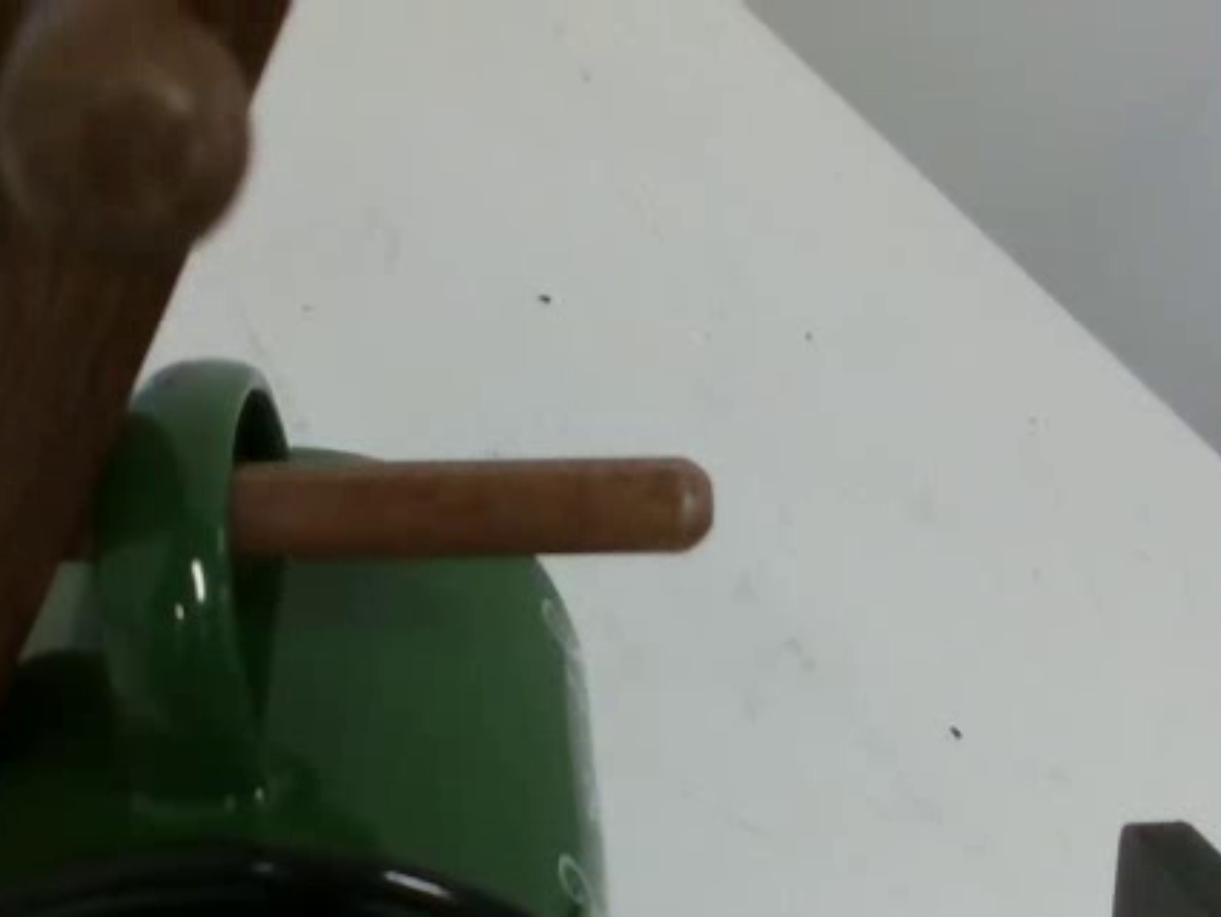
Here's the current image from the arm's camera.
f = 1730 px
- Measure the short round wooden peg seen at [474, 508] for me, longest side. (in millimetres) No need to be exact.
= 44
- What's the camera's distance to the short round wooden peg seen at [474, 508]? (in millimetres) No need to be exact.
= 161
